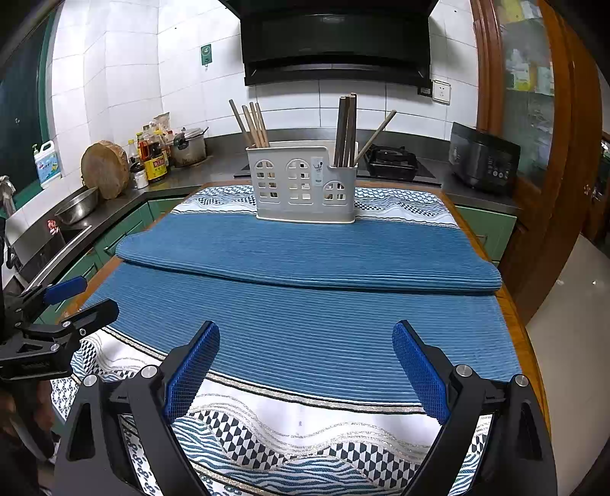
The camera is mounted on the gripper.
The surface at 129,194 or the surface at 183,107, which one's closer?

The surface at 129,194

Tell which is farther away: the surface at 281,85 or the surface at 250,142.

The surface at 281,85

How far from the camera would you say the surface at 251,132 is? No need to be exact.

394 mm

